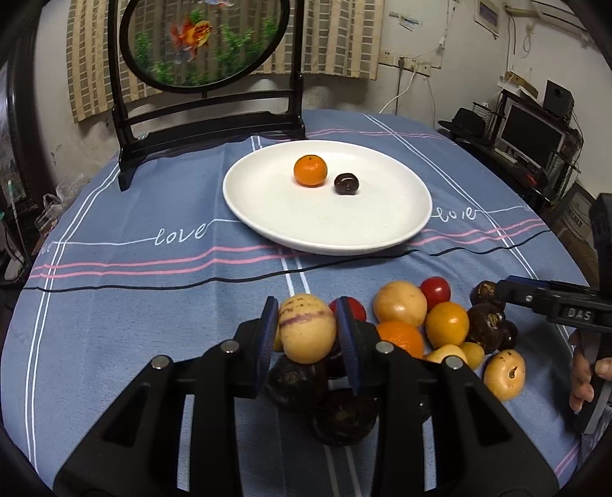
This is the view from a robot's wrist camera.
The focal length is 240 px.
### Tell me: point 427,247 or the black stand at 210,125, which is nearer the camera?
point 427,247

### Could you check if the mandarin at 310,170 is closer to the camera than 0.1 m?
no

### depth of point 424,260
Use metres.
about 0.222 m

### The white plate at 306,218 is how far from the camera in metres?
about 0.259 m

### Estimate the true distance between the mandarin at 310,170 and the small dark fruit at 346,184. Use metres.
about 0.049 m

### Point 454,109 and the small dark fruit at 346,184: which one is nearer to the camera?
the small dark fruit at 346,184

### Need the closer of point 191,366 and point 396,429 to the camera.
point 396,429

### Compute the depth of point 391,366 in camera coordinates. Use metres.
about 0.067 m

